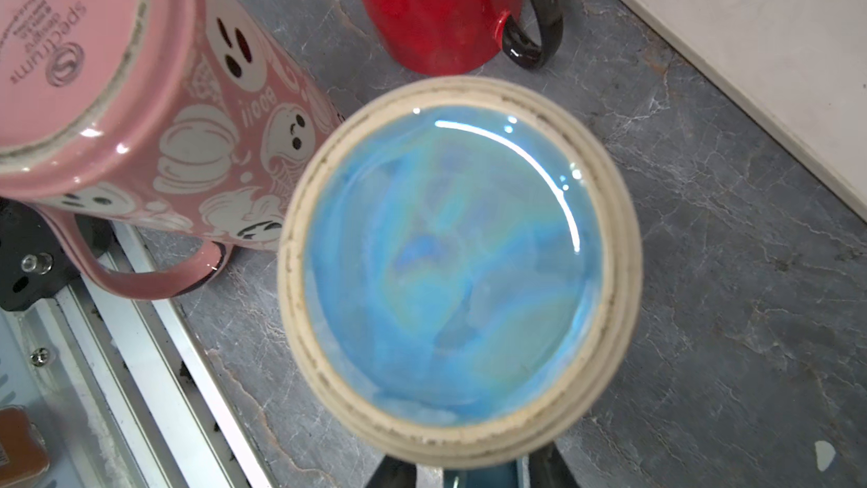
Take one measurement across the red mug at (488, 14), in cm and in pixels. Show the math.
Physical size ~ 9.6 cm
Endpoints: (367, 14), (562, 14)
Size in pixels = 562 - 367 = 195 px
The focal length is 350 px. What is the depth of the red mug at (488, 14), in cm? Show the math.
Depth = focal length * physical size / size in pixels = 350 * 9.6 / 195 = 17.2 cm
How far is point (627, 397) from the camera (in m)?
0.173
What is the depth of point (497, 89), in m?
0.077
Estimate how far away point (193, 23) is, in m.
0.094
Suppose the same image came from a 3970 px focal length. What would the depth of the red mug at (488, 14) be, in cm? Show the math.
Depth = focal length * physical size / size in pixels = 3970 * 9.6 / 195 = 195.4 cm
